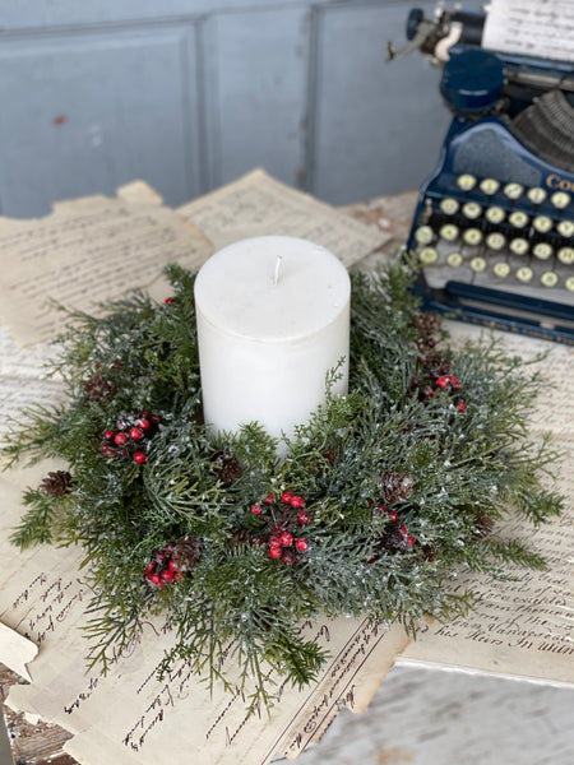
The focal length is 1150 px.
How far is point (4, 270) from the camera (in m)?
1.066
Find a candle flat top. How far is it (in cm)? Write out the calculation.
Position in the image: (272, 288)
Edge pixels: (195, 291), (350, 286)
Size in pixels = √((350 - 195)² + (291 - 286)²) = 155 px
Actual size ≈ 10.0 cm
Depth = focal length · actual size / size in pixels = 1150 · 10.0 / 155 = 74.2 cm
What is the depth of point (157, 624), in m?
0.783
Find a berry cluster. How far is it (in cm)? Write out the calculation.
Position in the image: (283, 527)
Edge pixels: (281, 495), (290, 565)
Size in pixels = √((290 - 281)² + (565 - 495)²) = 71 px
Actual size ≈ 4.6 cm
Depth = focal length · actual size / size in pixels = 1150 · 4.6 / 71 = 74.5 cm
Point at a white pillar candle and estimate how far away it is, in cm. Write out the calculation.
Position in the image: (269, 333)
Edge pixels: (254, 420), (285, 236)
Size in pixels = √((285 - 254)² + (420 - 236)²) = 187 px
Actual size ≈ 12.0 cm
Depth = focal length · actual size / size in pixels = 1150 · 12.0 / 187 = 73.8 cm
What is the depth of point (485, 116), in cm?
101.1
